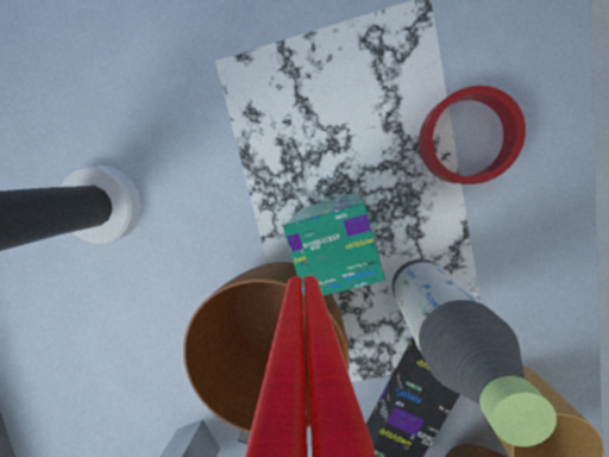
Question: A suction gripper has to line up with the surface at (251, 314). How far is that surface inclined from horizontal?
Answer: 0°

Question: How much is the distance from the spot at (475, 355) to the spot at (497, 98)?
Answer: 235 mm

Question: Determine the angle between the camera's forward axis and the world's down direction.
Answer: 11°

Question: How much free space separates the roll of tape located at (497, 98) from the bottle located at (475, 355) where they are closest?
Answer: 86 mm

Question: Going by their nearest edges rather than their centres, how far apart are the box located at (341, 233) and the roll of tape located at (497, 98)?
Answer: 79 mm

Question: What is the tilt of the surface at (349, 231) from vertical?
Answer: 90°

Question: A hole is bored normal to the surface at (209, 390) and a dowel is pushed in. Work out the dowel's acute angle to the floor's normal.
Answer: 88°

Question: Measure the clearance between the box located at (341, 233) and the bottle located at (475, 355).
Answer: 47 mm

